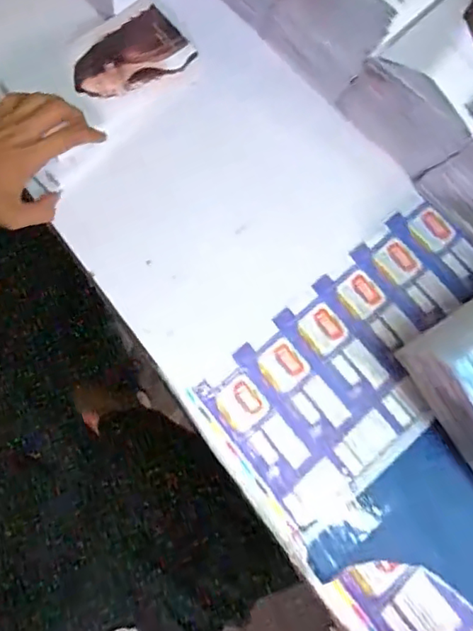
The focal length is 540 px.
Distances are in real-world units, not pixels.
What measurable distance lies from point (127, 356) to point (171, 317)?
95 mm

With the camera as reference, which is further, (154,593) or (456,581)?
(154,593)

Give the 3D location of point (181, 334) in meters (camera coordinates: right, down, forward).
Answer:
(-0.051, 0.013, 0.492)

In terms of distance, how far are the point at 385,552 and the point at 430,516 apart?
0.166 ft

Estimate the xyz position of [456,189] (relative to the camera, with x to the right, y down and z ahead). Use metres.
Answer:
(0.194, -0.120, 0.522)

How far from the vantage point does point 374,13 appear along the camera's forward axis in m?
0.42

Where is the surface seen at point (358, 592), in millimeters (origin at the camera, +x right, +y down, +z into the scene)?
(83, 197, 499)

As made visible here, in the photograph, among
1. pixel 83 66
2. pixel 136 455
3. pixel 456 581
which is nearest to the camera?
pixel 83 66

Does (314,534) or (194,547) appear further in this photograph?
(194,547)

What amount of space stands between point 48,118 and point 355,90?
28.9cm

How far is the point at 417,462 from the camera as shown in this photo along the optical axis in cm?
52.5

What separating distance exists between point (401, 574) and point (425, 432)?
0.349 ft

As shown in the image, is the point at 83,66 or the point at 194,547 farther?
the point at 194,547

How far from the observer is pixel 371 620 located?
50.0 centimetres

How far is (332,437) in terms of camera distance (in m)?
0.51

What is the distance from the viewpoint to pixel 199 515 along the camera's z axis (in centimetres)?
59.8

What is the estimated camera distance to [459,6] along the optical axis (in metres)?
0.45

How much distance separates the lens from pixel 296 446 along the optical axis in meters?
0.50

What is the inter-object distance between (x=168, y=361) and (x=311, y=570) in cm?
18.4

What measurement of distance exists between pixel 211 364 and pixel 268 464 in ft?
0.29

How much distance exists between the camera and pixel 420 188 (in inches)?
21.56

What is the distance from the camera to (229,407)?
1.622ft

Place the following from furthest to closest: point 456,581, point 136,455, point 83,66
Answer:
point 136,455 > point 456,581 > point 83,66
